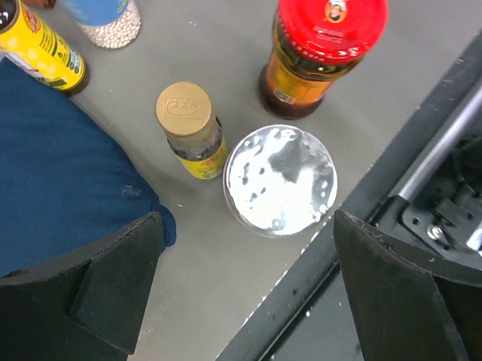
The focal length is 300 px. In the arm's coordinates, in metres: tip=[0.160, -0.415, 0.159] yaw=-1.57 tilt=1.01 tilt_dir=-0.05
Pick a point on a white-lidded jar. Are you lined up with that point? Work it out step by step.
White-lidded jar: pixel (109, 22)
Spot straight below the gripper: (246, 218)
Gap right in the image ≈ -0.115 m
Gap up in the image ≈ 0.175 m
Image right, in the arm's axes = (cos(yaw), sin(yaw)) = (cos(-1.57), sin(-1.57)) = (0.001, -1.000)
Image up, in the arm's axes = (-sin(yaw), cos(yaw)) = (1.000, 0.001)
Move = gap right · image right + gap up · image up = -0.115 · (0.001, -1.000) + 0.175 · (1.000, 0.001) = (0.175, 0.115) m
Target = tip + move = (0.160, -0.415) + (0.175, 0.115) = (0.335, -0.300) m
Length of the move = √(0.175² + 0.115²) = 0.209 m
Lined up (within 0.02 m)? 0.209 ≥ 0.02, so no
